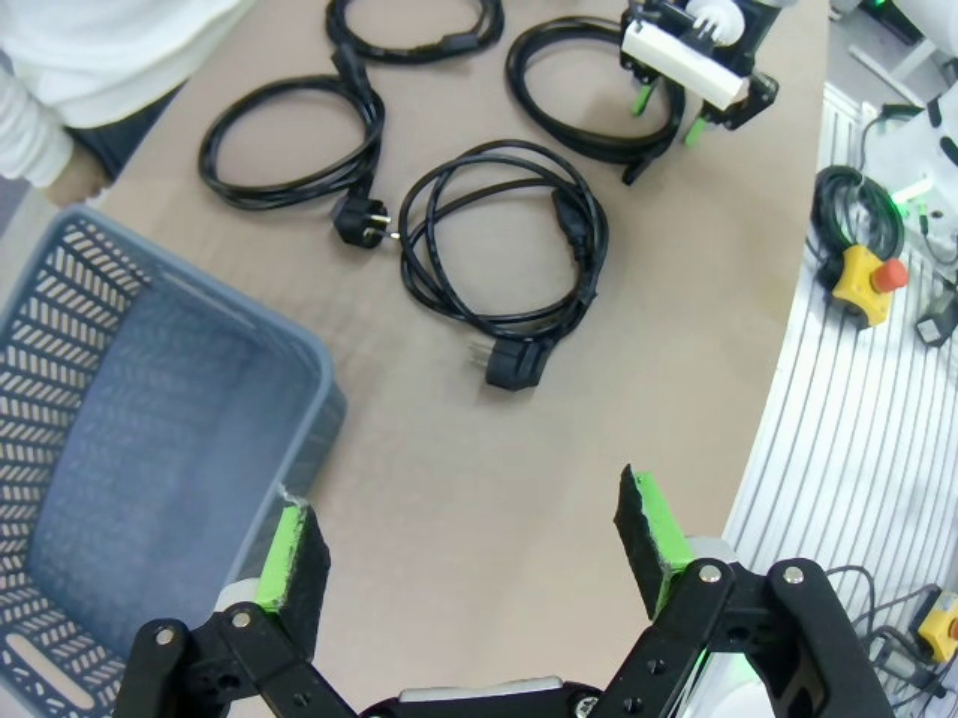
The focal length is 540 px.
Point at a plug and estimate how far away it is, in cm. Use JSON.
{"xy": [361, 217], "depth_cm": 37.5}
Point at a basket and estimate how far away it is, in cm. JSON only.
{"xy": [171, 410], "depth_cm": 36.5}
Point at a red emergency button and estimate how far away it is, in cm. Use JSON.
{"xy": [889, 277], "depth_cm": 50.7}
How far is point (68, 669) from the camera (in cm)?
26.0
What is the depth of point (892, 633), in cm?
48.9
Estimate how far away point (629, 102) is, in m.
0.451
